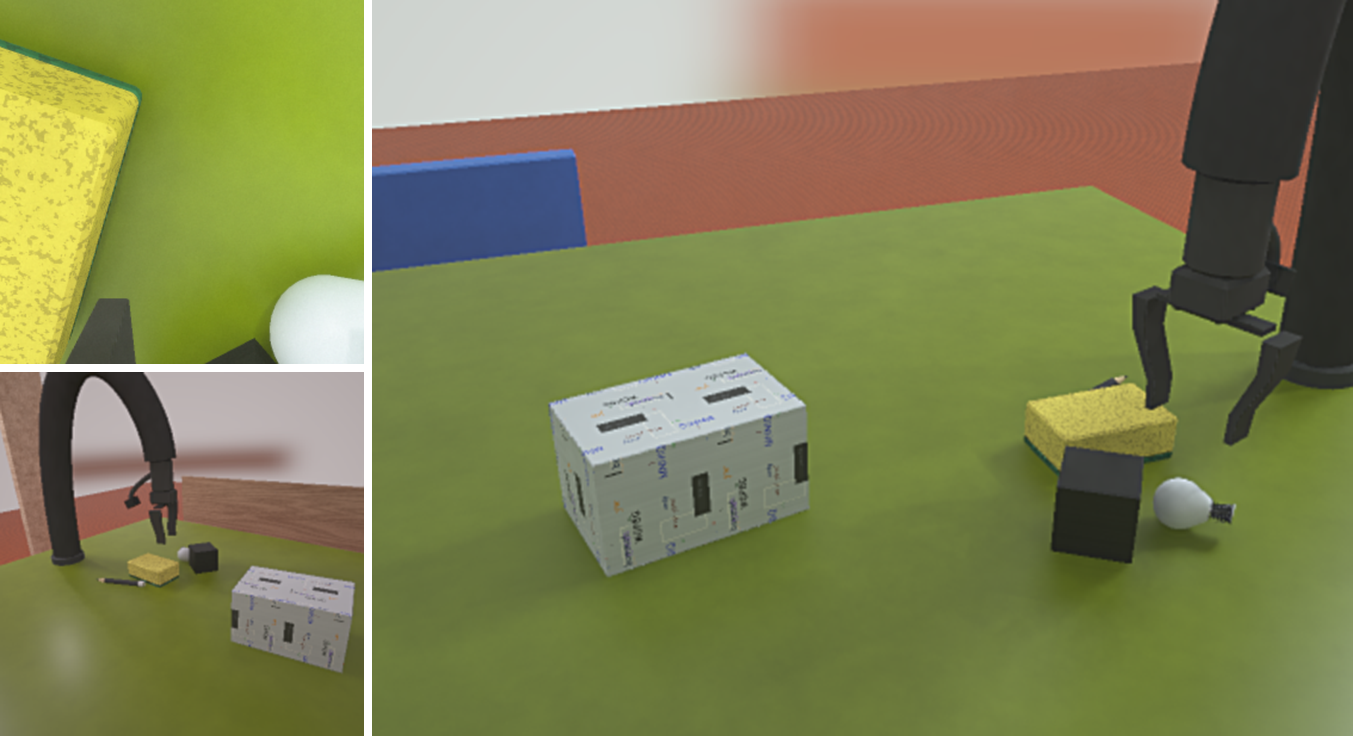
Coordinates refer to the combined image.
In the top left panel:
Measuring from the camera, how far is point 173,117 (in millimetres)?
156

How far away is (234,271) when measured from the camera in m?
0.180

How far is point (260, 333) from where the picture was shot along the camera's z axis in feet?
0.627

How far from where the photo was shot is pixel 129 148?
6.40 inches

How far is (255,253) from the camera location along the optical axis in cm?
17.6

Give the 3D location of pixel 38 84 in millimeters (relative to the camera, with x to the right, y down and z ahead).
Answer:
(-36, -25, 128)

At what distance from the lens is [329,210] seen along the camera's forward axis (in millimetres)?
165

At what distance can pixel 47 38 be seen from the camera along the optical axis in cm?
15.0

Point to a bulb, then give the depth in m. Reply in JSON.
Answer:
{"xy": [345, 327], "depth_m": 0.147}

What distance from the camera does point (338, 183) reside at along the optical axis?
0.161 meters
